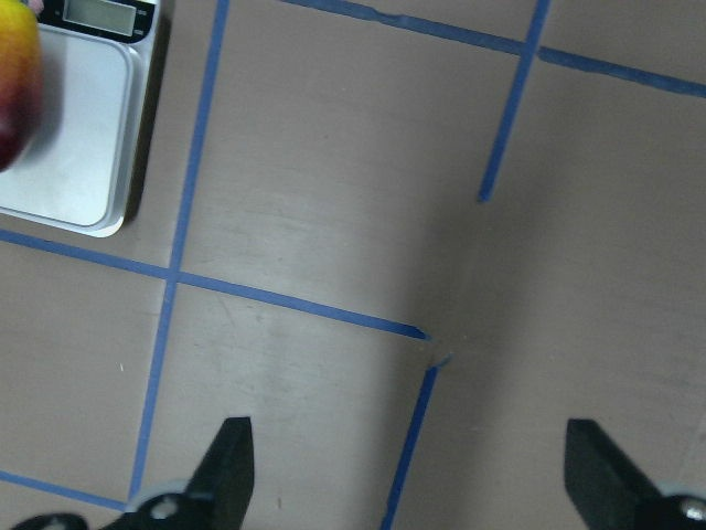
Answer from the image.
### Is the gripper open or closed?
The gripper is open, with its two fingers wide apart.

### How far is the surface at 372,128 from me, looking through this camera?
16.1 inches

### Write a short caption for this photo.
A robot gripper hovers over a taped surface, with a piece of fruit on a scale in the corner.

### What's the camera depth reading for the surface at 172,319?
17.8 inches

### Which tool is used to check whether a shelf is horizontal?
A spirit level

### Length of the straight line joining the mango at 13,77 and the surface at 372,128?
10.0 inches

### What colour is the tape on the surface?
The tape is blue.

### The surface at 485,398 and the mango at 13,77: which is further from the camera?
the surface at 485,398

